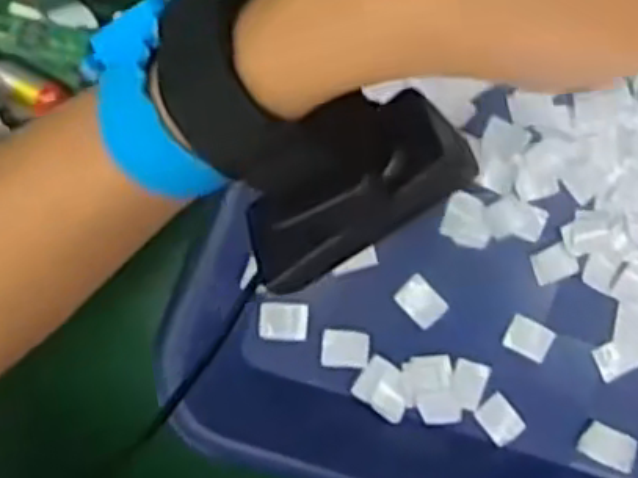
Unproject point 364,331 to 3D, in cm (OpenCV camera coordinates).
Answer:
(2.1, 4.0, 40.8)

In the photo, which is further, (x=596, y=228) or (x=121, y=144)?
(x=596, y=228)

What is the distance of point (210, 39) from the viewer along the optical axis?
236mm

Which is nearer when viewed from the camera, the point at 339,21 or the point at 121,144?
the point at 339,21

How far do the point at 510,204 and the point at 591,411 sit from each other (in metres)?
0.100

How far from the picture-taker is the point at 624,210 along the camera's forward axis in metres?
0.393

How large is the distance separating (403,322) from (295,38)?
0.207 metres

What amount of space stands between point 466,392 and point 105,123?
22.3cm

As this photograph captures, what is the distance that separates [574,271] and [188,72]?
8.97 inches

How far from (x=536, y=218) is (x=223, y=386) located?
0.153 metres

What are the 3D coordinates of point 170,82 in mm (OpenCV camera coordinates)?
(-38, -40, 236)

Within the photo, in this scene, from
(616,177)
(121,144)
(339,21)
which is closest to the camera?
(339,21)

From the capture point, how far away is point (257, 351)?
40.8 cm

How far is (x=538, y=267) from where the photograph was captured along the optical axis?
401mm

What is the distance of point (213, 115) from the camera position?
0.782 feet

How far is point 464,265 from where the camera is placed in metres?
0.403

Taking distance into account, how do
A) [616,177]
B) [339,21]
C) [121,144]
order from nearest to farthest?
[339,21] → [121,144] → [616,177]

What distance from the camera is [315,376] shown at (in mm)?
409

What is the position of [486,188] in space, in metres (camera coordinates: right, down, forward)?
(0.075, -0.022, 0.398)

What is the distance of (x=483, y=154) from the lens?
39.7 centimetres

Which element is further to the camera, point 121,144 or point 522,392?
point 522,392

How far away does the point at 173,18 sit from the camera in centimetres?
24.1

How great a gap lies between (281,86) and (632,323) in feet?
0.797
